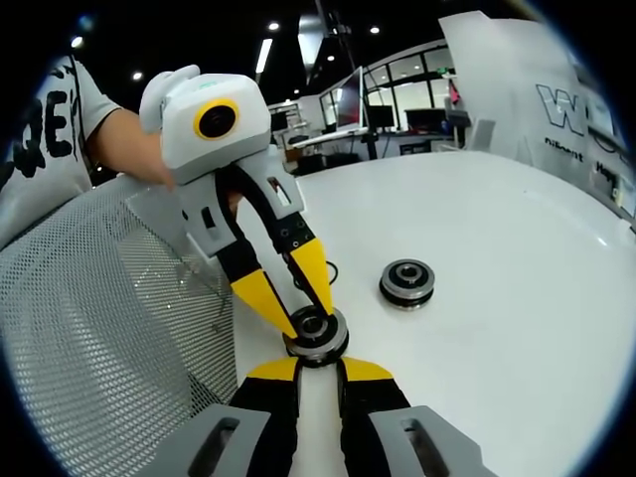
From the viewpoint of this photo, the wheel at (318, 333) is 12 cm away.
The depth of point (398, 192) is 35 cm.
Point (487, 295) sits 13 cm from the camera.
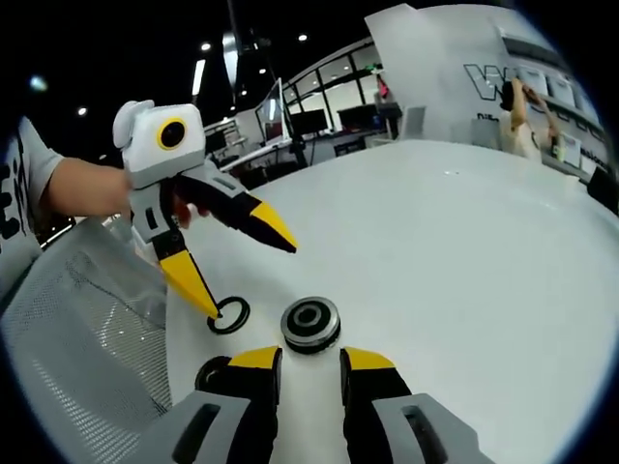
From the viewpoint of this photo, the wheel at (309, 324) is 13 cm away.
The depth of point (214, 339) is 16 cm.
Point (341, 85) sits 288 cm from the camera.
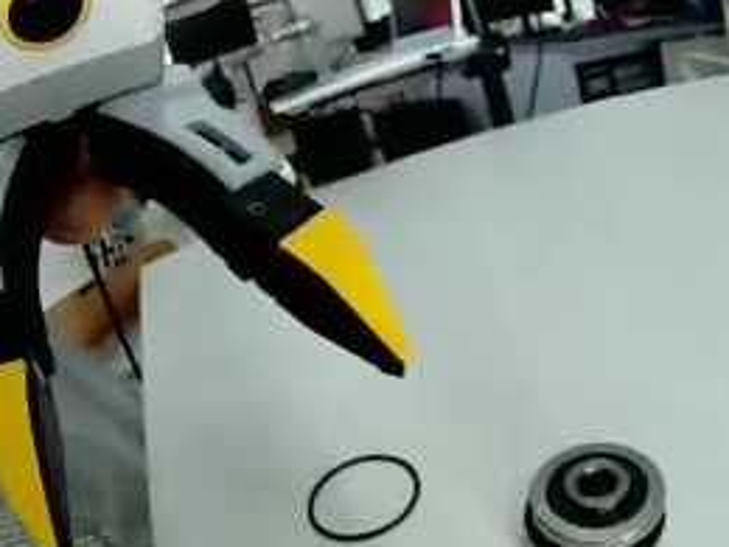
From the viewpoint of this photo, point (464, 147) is 68 cm away.
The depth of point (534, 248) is 37 cm.
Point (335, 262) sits 16 cm from the camera.
